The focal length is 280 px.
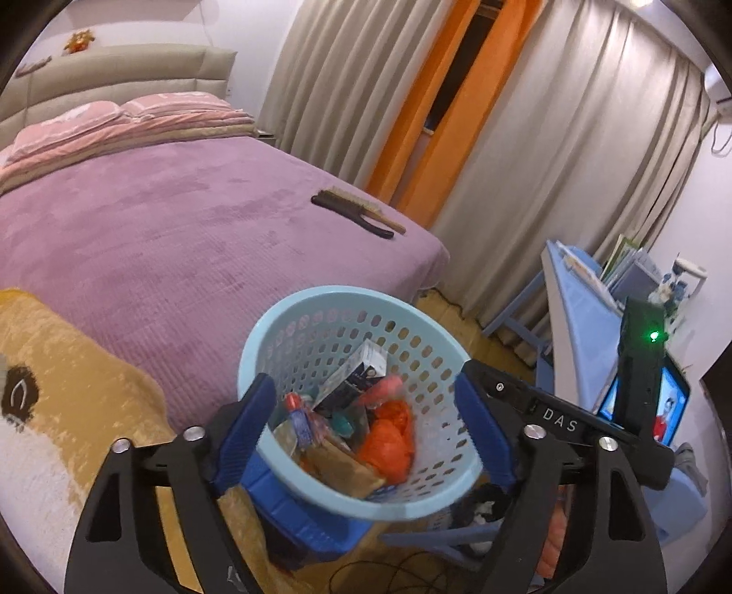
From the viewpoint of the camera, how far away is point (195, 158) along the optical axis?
36.80 inches

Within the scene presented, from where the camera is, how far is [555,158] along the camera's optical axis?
1.093 m

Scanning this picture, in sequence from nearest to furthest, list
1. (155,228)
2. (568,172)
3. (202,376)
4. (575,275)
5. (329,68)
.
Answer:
(202,376) < (155,228) < (575,275) < (568,172) < (329,68)

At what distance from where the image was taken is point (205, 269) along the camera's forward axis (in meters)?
0.499

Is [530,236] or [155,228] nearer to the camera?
[155,228]

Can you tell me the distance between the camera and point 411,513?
0.165m

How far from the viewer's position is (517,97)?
1.038 m

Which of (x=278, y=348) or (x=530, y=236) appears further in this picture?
(x=530, y=236)

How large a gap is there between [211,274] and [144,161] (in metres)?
0.852

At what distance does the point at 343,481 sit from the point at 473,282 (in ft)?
5.184

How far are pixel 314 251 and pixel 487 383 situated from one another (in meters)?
0.591

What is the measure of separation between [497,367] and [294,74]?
2.570 meters

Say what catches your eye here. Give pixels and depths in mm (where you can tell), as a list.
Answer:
- laptop [667,407]
- pink plastic bag [383,389]: 366 mm
- yellow bear blanket [69,389]
- purple bed [184,229]: 563 mm
- blue desk [580,311]: 612 mm
- light blue perforated basket [282,320]: 274 mm

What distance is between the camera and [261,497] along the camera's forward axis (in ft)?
1.060

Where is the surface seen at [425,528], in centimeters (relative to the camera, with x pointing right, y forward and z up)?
(20.3, 72.0, -77.5)

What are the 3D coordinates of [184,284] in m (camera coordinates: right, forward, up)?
(-0.343, 0.451, 0.035)

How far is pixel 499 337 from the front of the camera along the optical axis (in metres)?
1.711

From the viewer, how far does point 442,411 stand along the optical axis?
336mm
